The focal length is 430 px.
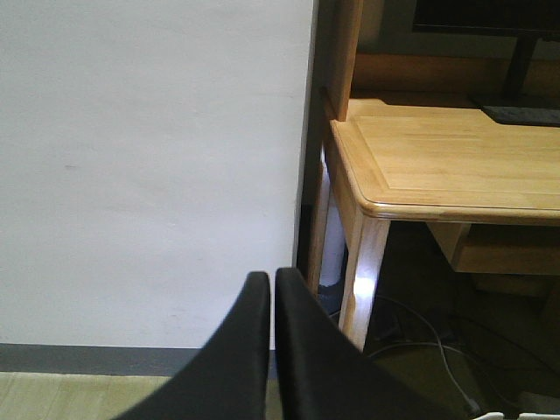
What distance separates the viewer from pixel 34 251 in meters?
0.93

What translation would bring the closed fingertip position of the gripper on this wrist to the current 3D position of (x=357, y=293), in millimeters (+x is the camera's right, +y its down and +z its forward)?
(131, 121, 534)

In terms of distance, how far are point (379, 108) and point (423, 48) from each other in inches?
9.57

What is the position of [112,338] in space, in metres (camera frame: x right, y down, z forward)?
(-0.381, 0.351, 1.060)

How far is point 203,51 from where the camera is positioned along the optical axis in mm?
695

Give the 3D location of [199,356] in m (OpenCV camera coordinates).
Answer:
(-0.012, 0.029, 0.078)

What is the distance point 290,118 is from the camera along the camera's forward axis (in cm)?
79.9

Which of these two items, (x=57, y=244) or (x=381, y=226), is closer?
(x=381, y=226)

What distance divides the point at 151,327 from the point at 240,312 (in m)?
1.04

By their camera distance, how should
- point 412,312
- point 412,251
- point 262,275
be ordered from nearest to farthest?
point 262,275
point 412,312
point 412,251

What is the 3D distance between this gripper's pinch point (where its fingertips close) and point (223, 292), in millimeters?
908

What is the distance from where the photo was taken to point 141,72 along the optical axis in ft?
2.32

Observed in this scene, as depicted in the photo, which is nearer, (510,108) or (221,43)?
(221,43)

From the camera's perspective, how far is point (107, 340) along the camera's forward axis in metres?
1.06

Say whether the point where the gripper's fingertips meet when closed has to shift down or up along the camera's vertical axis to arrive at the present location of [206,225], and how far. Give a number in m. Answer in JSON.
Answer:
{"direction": "down", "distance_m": 0.038}

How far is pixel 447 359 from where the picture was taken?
49.46 inches

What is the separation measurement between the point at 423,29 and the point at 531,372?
3.329 feet

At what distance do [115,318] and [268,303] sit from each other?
1.04 metres

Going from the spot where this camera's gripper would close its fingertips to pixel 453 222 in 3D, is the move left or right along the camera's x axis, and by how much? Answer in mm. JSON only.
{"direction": "right", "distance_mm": 242}

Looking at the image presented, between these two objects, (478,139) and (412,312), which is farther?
(412,312)

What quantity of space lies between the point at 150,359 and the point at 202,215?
0.44 metres

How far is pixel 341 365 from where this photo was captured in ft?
0.24

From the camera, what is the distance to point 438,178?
62.0 cm

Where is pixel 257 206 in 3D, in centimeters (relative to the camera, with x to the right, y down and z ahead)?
(-2.5, 2.7, 88.9)

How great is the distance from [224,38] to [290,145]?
0.768ft

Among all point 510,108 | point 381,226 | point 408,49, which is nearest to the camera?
point 381,226

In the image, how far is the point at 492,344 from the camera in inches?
51.48
